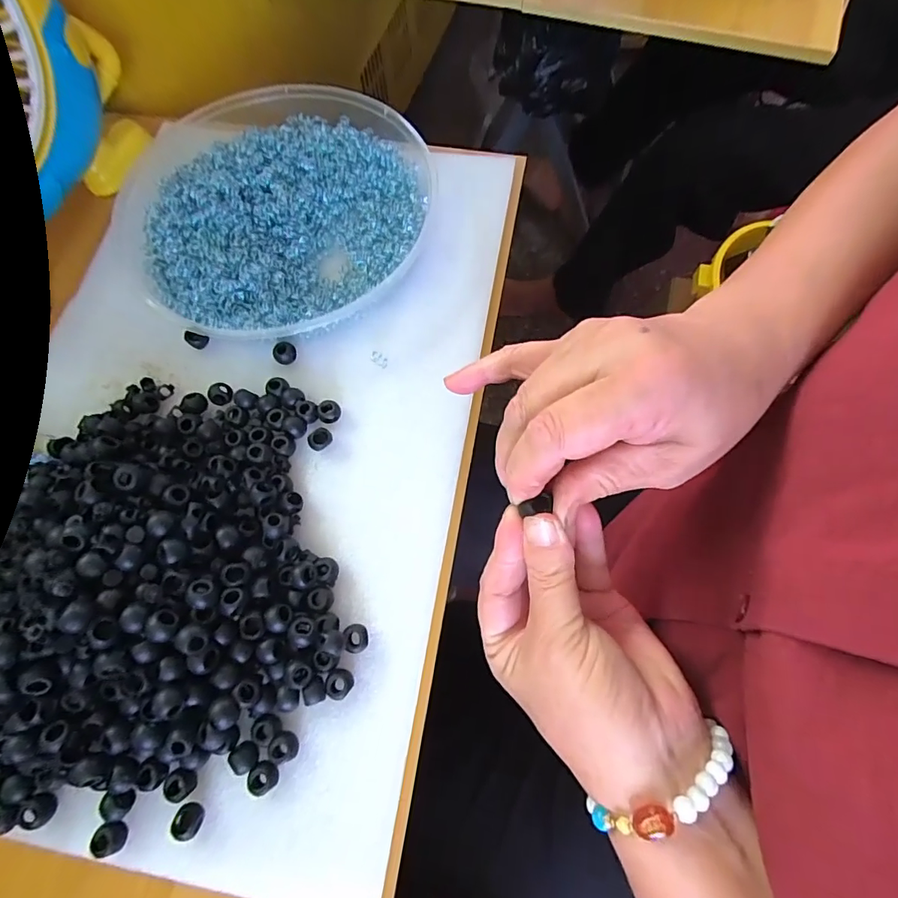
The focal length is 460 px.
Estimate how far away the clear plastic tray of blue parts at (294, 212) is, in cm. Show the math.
Edge pixels: (115, 210), (430, 210)
Physical size ~ 24.6 cm
Size in pixels = 430 - 115 = 315 px
Depth = focal length * physical size / size in pixels = 460 * 24.6 / 315 = 35.9 cm
